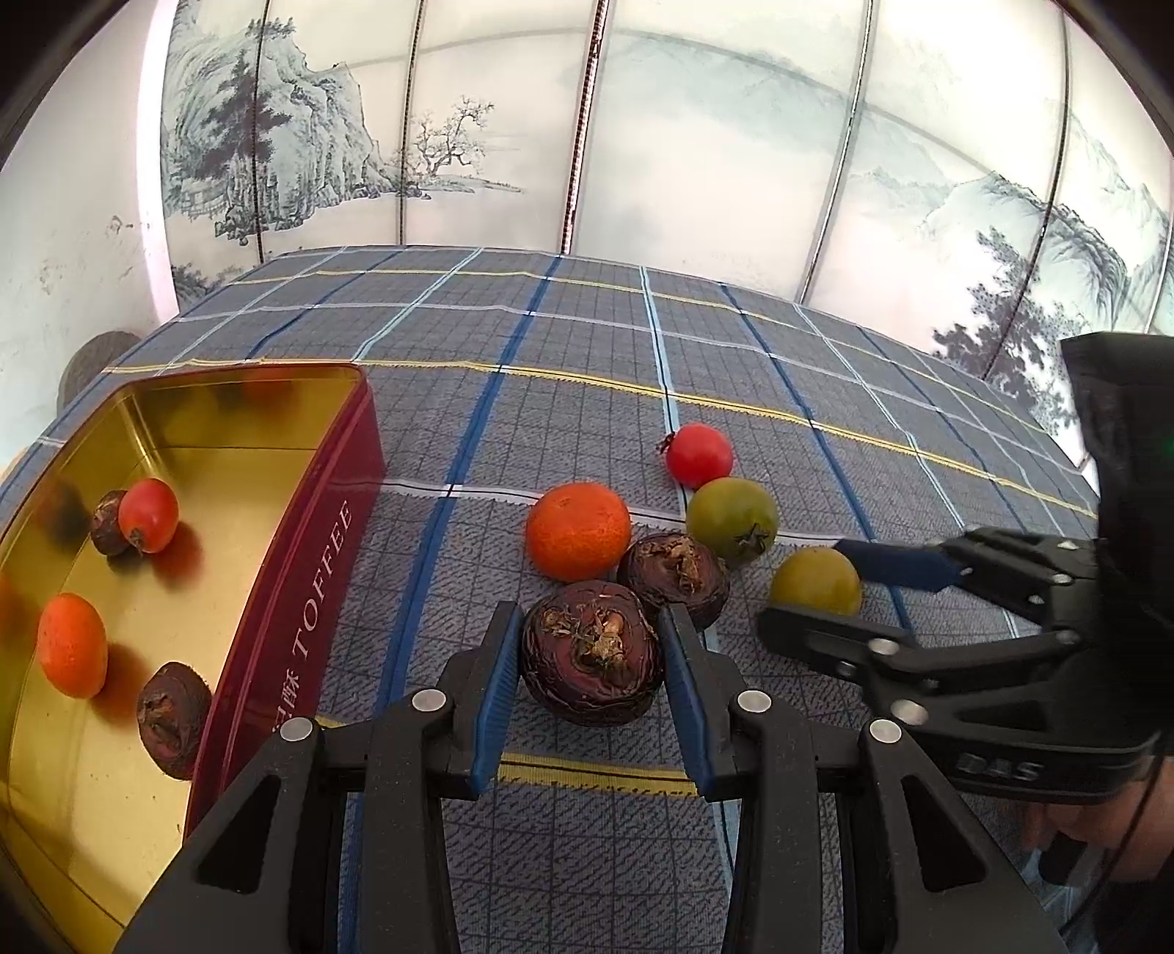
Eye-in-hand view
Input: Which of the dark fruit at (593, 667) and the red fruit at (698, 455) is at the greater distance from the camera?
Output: the red fruit
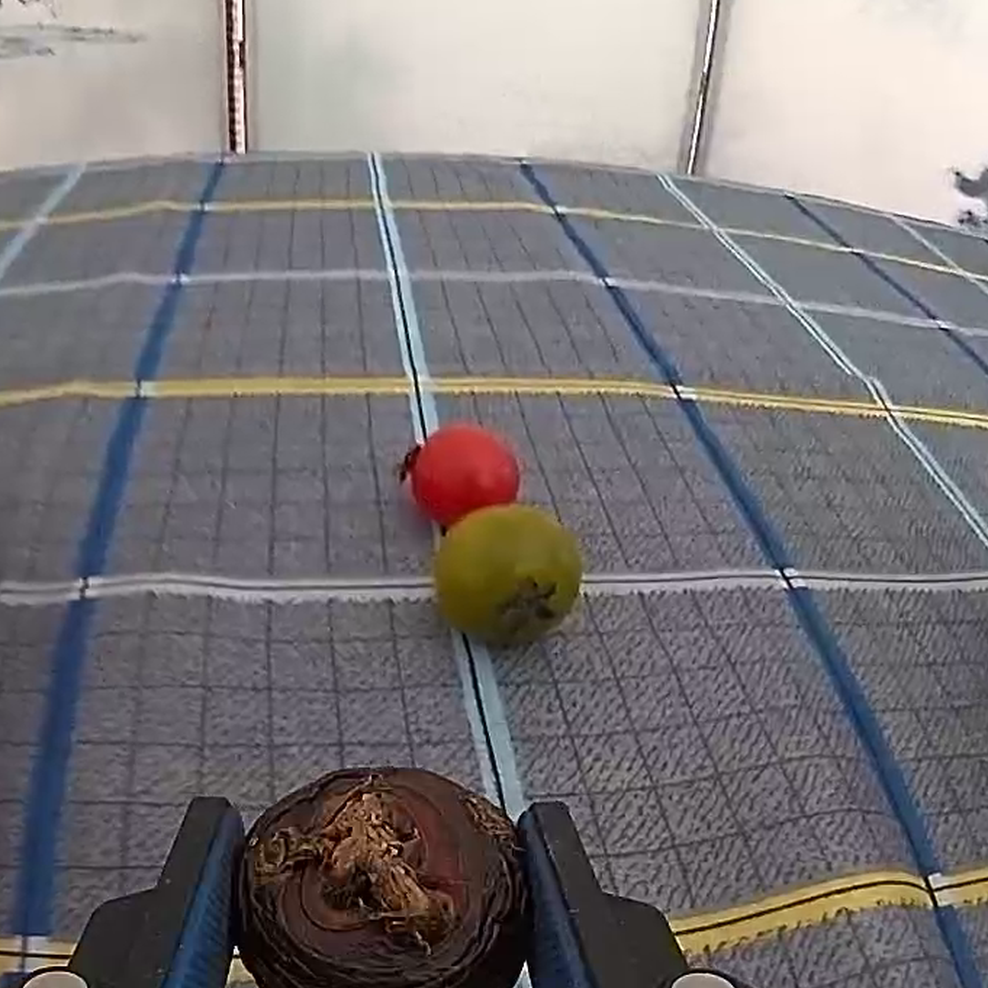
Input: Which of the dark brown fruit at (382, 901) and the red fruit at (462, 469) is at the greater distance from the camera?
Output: the red fruit
